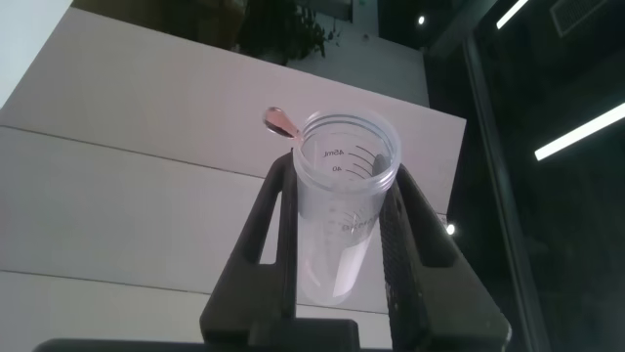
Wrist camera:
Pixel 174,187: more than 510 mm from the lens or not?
Yes.

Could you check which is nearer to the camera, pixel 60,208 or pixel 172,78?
Pixel 60,208.

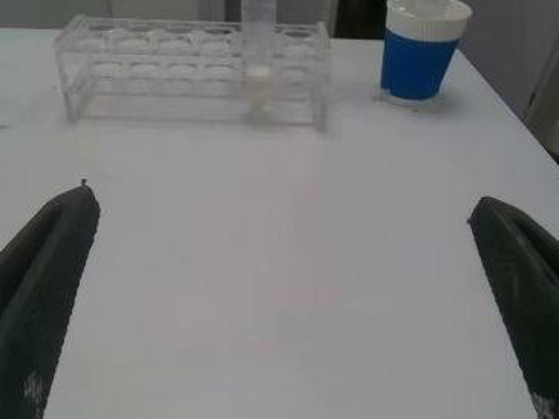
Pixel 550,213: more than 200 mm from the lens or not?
Yes.

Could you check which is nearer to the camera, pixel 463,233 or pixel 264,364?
Pixel 264,364.

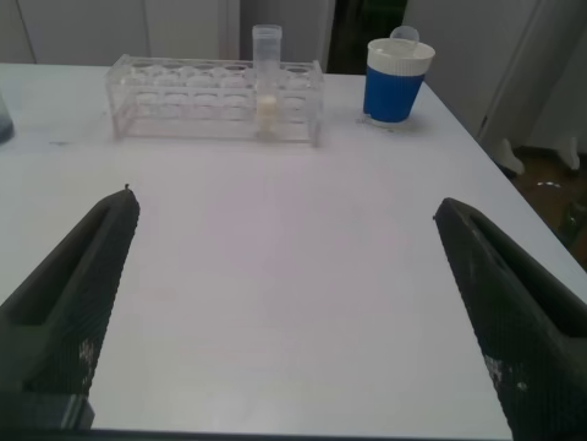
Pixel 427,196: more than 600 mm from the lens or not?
No.

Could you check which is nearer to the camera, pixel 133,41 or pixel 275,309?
Pixel 275,309.

